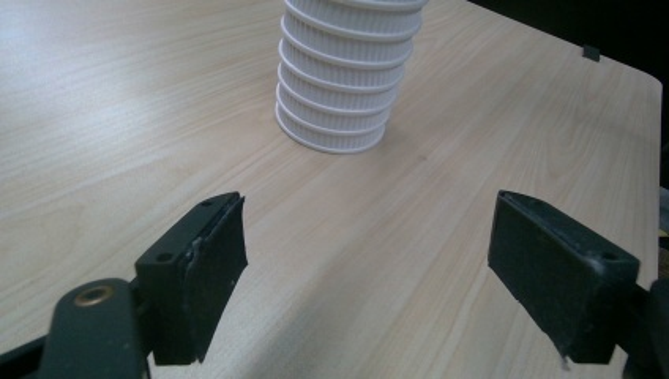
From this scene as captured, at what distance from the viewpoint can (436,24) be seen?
0.420 meters

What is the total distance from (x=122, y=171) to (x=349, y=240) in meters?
0.127

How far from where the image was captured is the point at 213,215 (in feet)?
0.268

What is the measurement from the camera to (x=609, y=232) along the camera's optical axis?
0.709 feet

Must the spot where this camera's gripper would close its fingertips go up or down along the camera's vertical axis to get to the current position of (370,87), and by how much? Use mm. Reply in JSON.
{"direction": "up", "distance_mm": 64}

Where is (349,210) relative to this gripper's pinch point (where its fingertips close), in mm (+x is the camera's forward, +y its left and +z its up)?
(79, 1, -4)

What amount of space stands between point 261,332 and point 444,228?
11.4 centimetres

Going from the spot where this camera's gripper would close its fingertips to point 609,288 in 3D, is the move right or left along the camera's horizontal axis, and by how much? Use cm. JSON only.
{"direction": "right", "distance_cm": 4.1}

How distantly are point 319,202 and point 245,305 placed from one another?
69mm

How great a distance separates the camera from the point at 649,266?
20.2 cm

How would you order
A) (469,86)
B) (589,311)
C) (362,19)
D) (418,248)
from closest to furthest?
(589,311) < (362,19) < (418,248) < (469,86)

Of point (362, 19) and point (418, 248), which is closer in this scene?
point (362, 19)

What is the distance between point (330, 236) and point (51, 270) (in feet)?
0.400

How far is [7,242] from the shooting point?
0.479 feet

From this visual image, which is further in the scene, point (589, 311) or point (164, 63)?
point (164, 63)

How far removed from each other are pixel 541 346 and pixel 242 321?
13.6 centimetres

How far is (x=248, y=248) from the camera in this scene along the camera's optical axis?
0.541 feet

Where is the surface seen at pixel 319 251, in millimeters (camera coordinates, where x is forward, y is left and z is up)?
(171, 8, -31)

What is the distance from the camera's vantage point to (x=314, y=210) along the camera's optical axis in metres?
0.188

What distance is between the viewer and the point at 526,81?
1.149 ft

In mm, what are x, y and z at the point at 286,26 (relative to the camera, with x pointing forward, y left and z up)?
(187, 26, 90)

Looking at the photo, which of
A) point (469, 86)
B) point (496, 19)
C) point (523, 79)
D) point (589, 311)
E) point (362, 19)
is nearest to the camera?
point (589, 311)

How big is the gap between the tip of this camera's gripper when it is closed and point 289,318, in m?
0.064

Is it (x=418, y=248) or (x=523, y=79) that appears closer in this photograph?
(x=418, y=248)

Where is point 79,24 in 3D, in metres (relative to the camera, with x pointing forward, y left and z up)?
(0.274, 0.206, 0.133)

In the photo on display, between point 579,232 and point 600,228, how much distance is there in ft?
0.619

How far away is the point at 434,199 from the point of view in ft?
0.688
